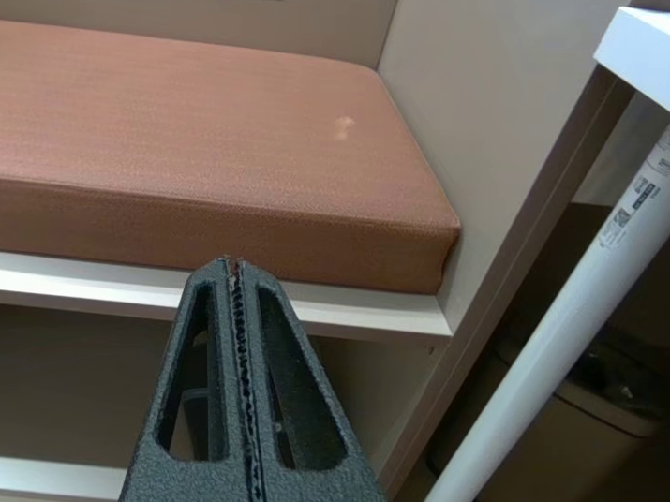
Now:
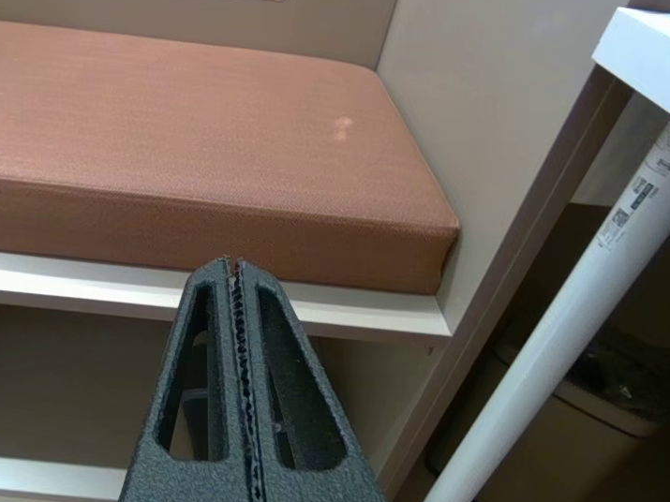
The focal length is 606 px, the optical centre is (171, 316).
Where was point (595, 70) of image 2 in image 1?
[597, 70]
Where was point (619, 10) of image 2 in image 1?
[621, 10]
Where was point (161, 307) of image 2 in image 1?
[162, 307]
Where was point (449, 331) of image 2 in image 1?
[450, 330]
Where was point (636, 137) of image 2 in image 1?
[638, 137]
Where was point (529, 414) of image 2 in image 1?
[531, 414]
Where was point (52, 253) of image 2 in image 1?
[53, 253]
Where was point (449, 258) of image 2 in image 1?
[450, 257]
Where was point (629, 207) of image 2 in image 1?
[630, 207]
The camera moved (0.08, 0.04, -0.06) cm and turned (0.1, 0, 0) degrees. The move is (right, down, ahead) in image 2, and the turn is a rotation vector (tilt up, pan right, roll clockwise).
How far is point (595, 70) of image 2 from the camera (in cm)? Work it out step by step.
In image 1: (597, 70)
Lens distortion: too large to triangulate
Depth by eye ≈ 41.6 cm
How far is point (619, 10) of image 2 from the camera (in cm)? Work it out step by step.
In image 1: (621, 10)
Lens distortion: too large to triangulate
Depth by eye ≈ 38.7 cm
